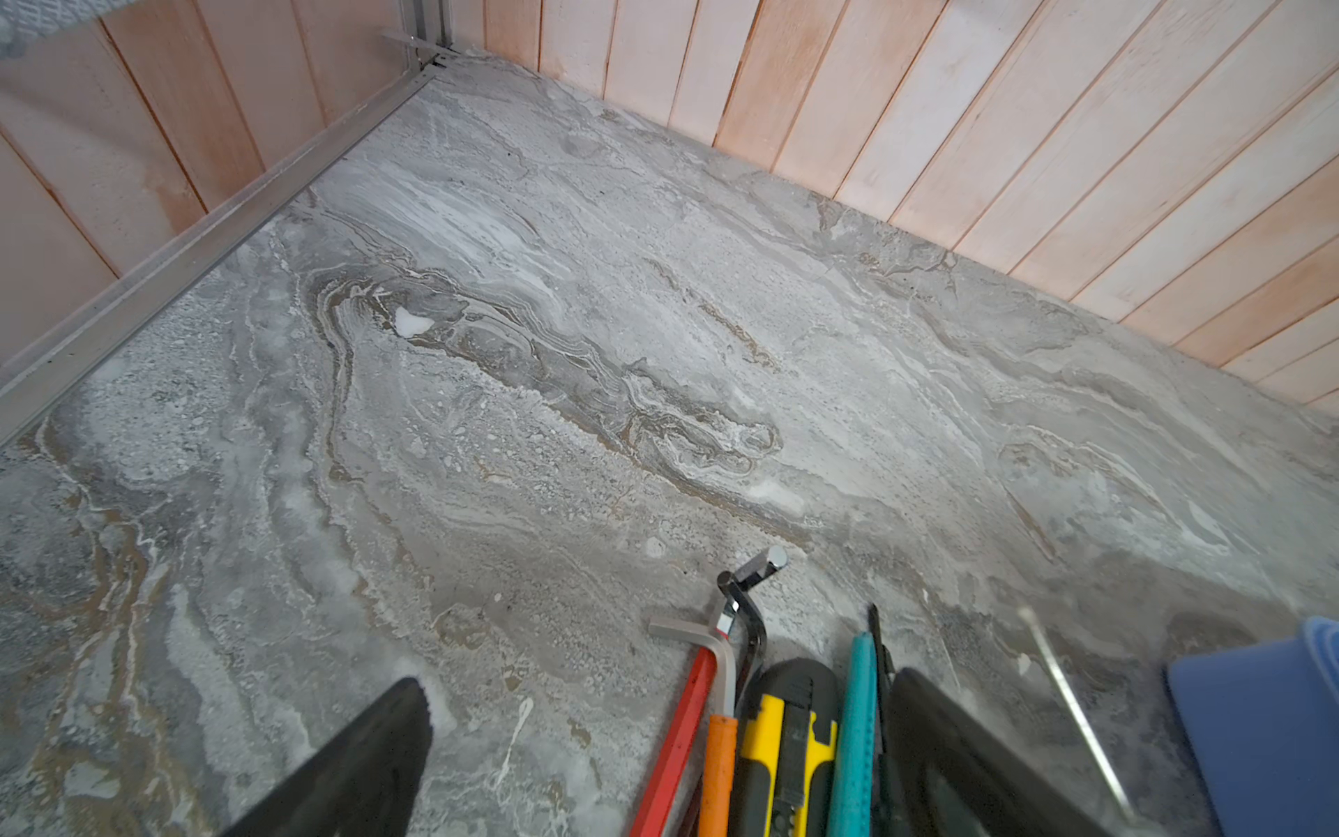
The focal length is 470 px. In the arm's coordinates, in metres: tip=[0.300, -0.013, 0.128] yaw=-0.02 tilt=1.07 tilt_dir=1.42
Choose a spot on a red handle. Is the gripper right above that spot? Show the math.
Red handle: at (657, 800)
Going straight down, the gripper lands at: (579, 737)
Error right in the image ≈ 0.031 m
Error up in the image ≈ -0.019 m
Image right, in the arm's axes = (cos(yaw), sin(yaw)) = (cos(-0.02), sin(-0.02)) = (1.000, -0.020)
Image up, in the arm's axes = (-sin(yaw), cos(yaw)) = (0.020, 1.000)
Move = error right × image right + error up × image up = 0.031 × (1.000, -0.020) + (-0.019) × (0.020, 1.000) = (0.031, -0.020) m
New position = tip + move = (0.300, -0.013) + (0.031, -0.020) = (0.331, -0.033) m
Distance to move = √(0.031² + (-0.020)²) = 0.037 m
Lined up (within 0.02 m)? 0.037 ≥ 0.02, so no
